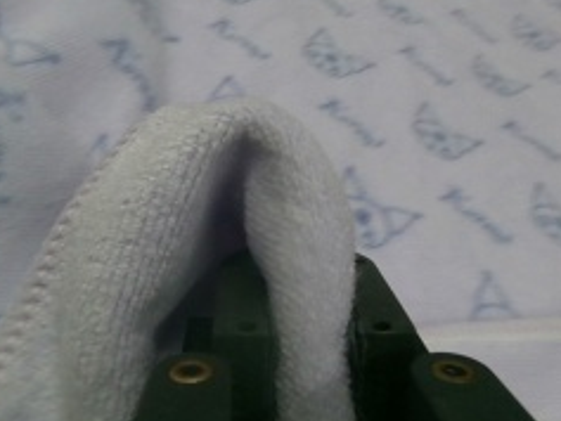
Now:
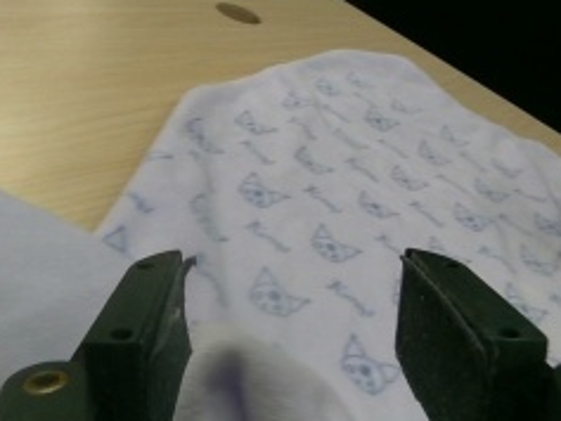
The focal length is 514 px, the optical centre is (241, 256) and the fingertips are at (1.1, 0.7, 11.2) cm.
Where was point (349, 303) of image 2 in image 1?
[348, 129]
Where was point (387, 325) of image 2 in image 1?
[400, 159]
